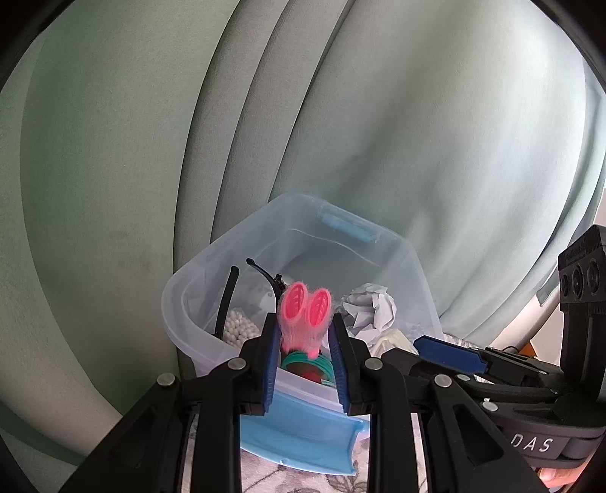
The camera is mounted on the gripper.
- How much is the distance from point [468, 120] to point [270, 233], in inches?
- 13.5 inches
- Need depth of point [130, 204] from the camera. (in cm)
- 13.6 centimetres
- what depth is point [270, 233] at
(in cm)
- 31.1 centimetres
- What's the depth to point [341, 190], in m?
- 0.365 metres
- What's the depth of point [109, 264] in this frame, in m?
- 0.142 metres
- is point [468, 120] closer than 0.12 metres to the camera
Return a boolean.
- false
